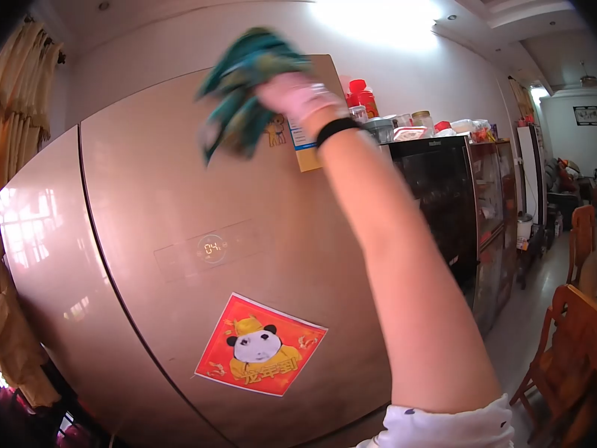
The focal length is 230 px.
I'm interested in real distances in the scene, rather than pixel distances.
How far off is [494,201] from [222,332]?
1483mm

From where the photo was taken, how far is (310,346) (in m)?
0.420

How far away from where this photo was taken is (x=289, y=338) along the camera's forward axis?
40.3 cm

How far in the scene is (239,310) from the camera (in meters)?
0.369

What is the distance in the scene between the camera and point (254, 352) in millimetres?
386

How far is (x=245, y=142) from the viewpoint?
33.0 centimetres

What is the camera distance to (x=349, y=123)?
0.851ft

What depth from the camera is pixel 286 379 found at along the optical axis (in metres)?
0.413

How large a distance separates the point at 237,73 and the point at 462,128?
1308 millimetres

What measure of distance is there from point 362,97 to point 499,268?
4.626 ft

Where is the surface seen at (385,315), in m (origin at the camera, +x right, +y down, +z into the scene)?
(0.082, 0.086, 0.194)

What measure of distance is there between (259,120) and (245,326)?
1.152 feet

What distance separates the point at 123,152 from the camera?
3.488ft

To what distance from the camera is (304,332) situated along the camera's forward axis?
413 millimetres

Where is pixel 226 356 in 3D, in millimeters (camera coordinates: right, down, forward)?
(-137, 249, 369)

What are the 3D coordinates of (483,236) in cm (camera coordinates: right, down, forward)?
(99.3, 6.1, 94.5)
